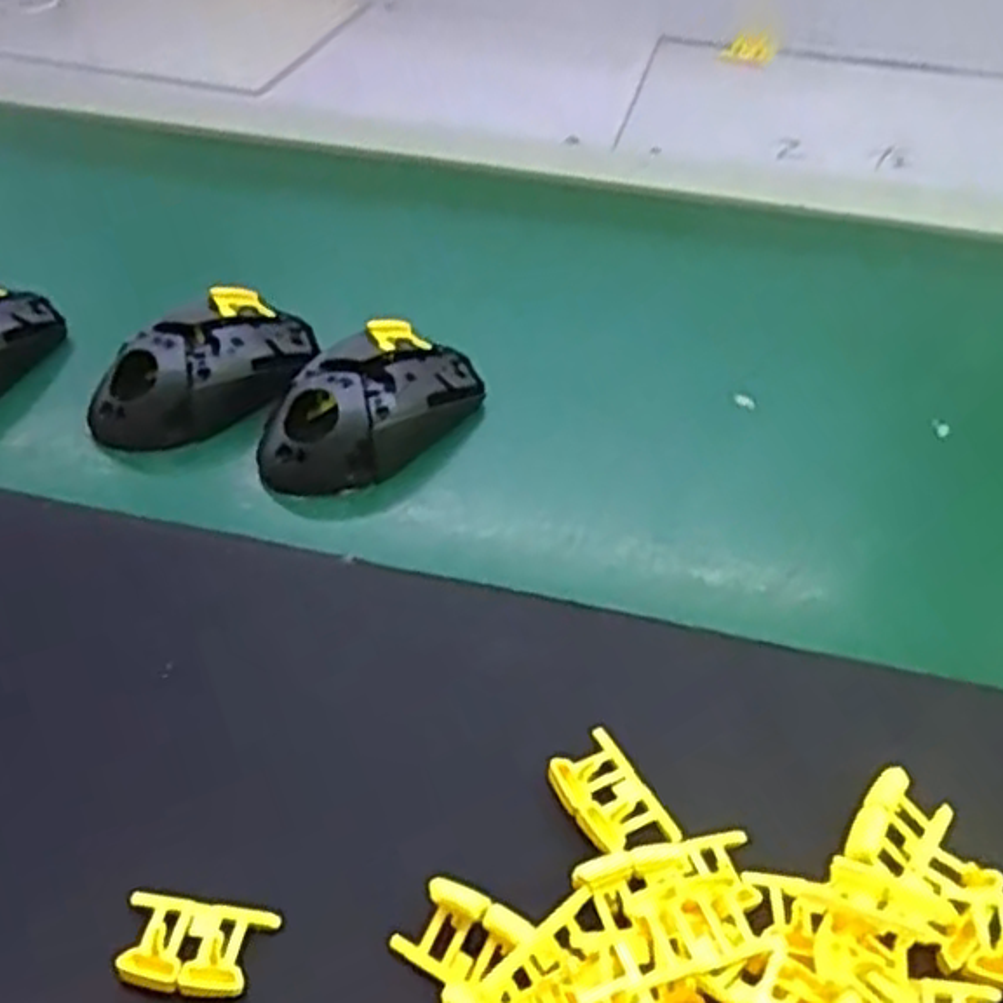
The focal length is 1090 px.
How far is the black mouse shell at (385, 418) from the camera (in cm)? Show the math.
Edges: (265, 486), (447, 345)
Real size ≈ 10.7 cm
Apparent size = √((447 - 265)² + (486 - 345)²) = 230 px
Depth = focal length × real size / apparent size = 1090 × 10.7 / 230 = 50.7 cm
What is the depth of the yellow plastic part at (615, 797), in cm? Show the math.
Edges: (593, 727), (678, 841)
Real size ≈ 4.6 cm
Apparent size = √((678 - 593)² + (841 - 727)²) = 142 px
Depth = focal length × real size / apparent size = 1090 × 4.6 / 142 = 35.3 cm
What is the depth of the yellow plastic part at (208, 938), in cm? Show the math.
Edges: (129, 901), (282, 926)
Real size ≈ 4.5 cm
Apparent size = √((282 - 129)² + (926 - 901)²) = 155 px
Depth = focal length × real size / apparent size = 1090 × 4.5 / 155 = 31.6 cm
